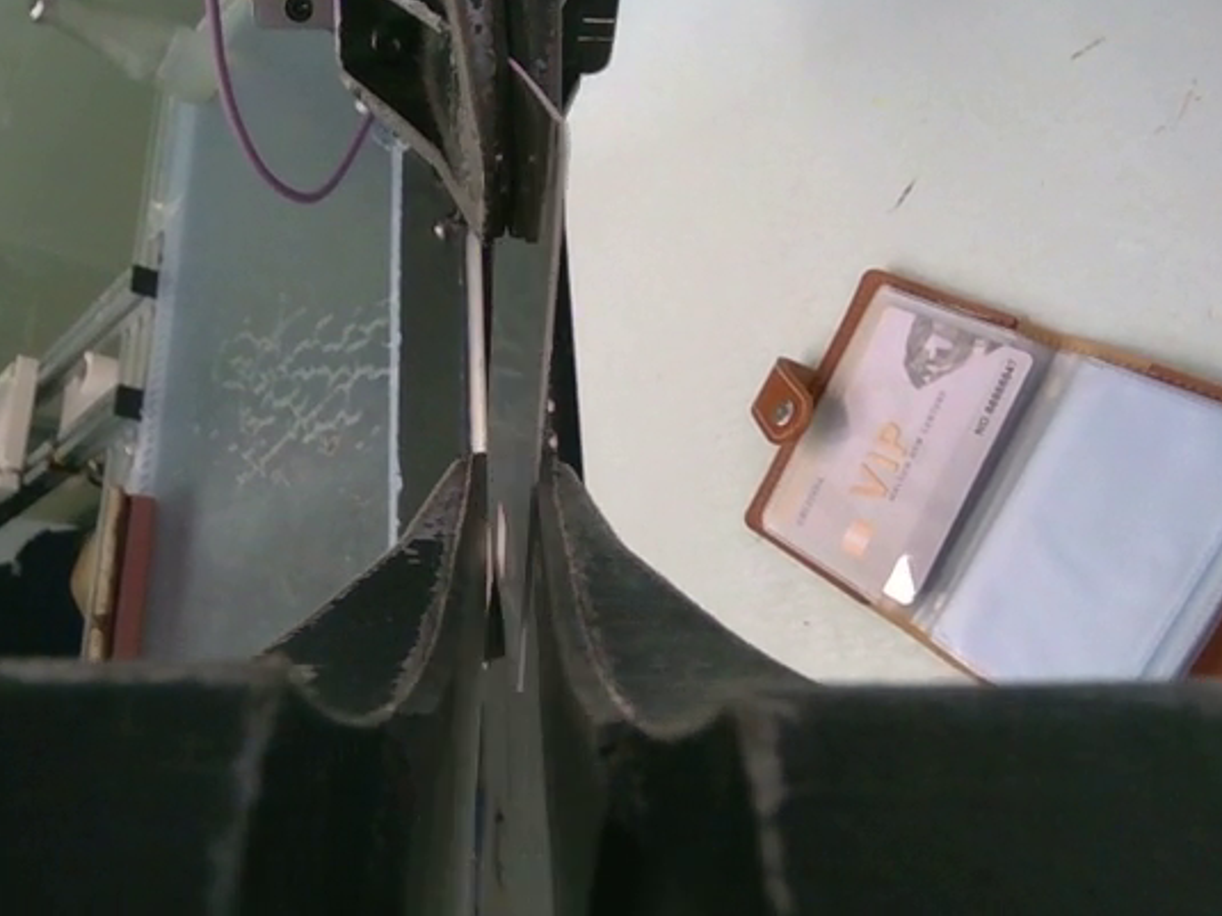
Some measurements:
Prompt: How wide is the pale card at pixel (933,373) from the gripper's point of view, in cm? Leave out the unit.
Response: 5.9

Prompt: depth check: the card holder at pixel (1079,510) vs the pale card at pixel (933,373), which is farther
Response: pale card

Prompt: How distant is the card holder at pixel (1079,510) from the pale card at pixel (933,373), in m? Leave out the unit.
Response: 0.061

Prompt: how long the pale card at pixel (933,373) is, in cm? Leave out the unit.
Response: 9.2

